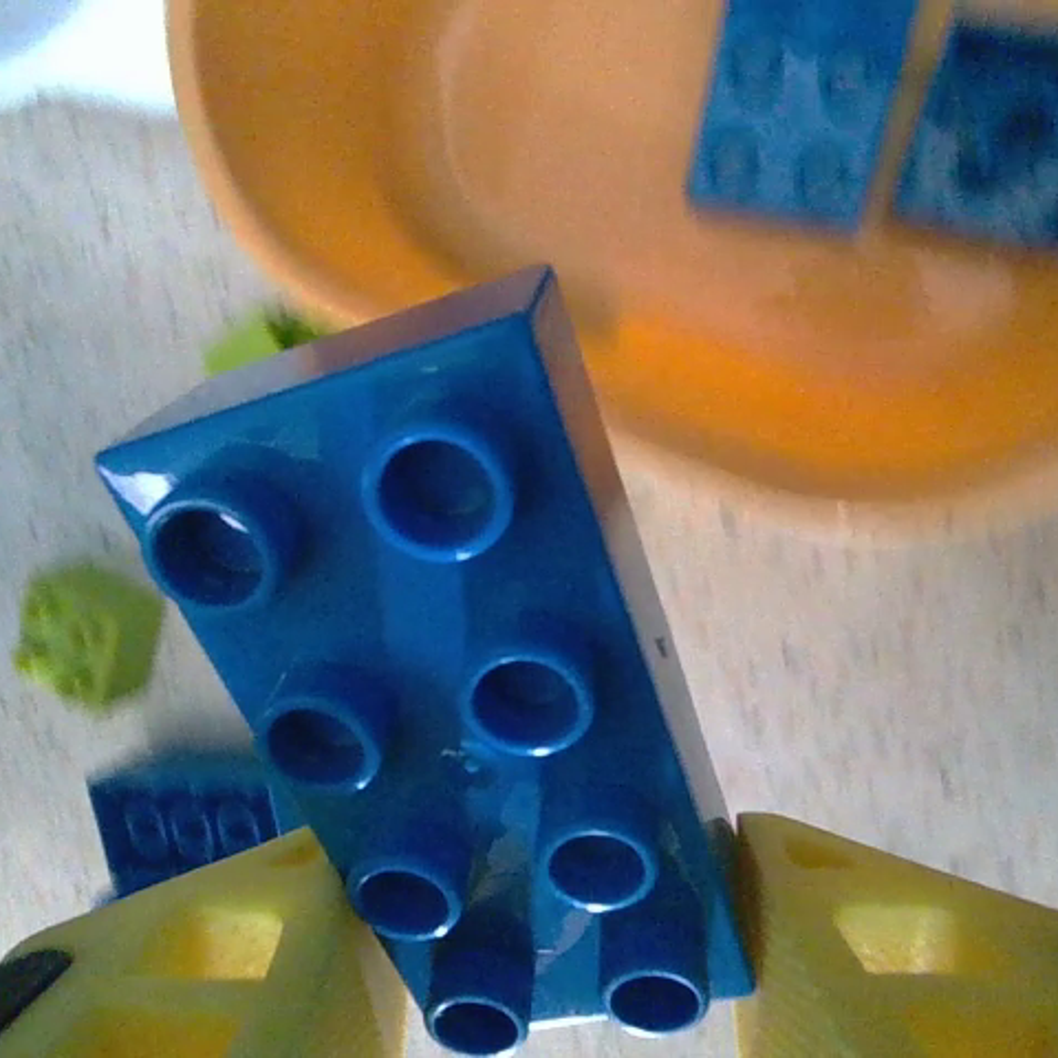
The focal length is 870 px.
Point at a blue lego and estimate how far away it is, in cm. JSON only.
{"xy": [1030, 115], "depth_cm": 13.8}
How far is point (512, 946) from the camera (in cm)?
8.0
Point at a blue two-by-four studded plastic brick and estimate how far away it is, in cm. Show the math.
Position in the image: (805, 76)
Endpoints: (711, 82), (886, 120)
Span in the image = √((886 - 711)² + (120 - 82)²) = 179 px
Physical span ≈ 3.1 cm
Distance from the camera = focal length × physical span / span in the image = 870 × 3.1 / 179 = 15.1 cm
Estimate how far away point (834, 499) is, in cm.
11.9
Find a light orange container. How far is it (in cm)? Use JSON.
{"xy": [400, 153], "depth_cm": 18.5}
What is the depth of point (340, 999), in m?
0.06
